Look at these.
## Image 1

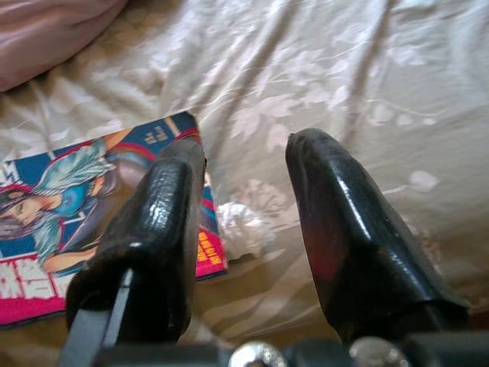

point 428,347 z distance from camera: 5.4 cm
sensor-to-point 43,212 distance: 26.8 cm
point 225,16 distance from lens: 38.8 cm
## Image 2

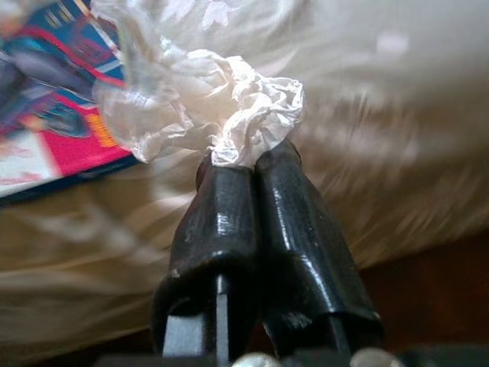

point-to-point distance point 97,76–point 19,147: 6.4 cm
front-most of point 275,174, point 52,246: point 275,174
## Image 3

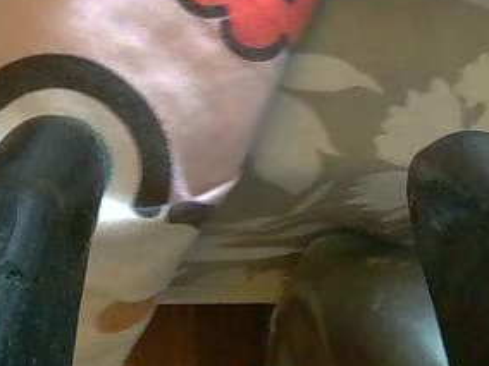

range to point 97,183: 10.0 cm
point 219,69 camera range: 22.1 cm
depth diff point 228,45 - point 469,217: 13.6 cm
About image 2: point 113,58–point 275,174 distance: 17.7 cm
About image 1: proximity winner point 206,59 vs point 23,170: point 23,170
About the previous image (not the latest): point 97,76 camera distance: 19.5 cm
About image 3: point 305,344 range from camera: 32.7 cm
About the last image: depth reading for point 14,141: 9.4 cm
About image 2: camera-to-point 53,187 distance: 18.1 cm
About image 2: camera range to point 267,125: 8.0 cm
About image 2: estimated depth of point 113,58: 19.7 cm
